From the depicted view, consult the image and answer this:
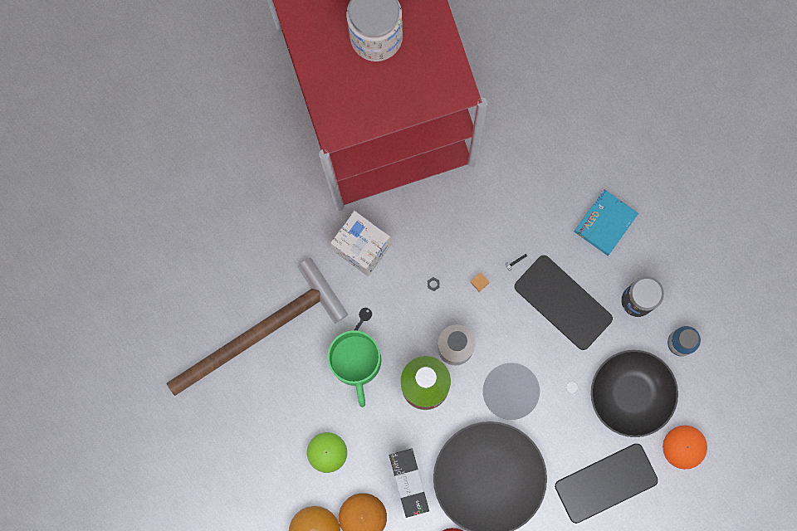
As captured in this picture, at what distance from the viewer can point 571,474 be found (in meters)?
3.154

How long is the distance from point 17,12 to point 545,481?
1146 millimetres

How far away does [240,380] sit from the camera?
318.2 centimetres

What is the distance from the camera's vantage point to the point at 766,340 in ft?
10.431

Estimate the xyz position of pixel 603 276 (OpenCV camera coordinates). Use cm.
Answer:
(33.0, 1.8, 319.3)

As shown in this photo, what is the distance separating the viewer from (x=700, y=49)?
3230 mm

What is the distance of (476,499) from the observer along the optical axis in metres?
3.154

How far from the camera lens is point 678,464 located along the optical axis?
3111 millimetres

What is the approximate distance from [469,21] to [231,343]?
0.652 metres

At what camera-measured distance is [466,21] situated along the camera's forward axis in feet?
10.626

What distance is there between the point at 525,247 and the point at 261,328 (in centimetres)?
44.3

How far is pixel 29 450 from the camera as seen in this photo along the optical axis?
3.173 meters

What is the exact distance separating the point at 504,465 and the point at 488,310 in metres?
0.249

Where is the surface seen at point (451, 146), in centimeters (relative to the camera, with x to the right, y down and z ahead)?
(8.5, -19.3, 320.8)
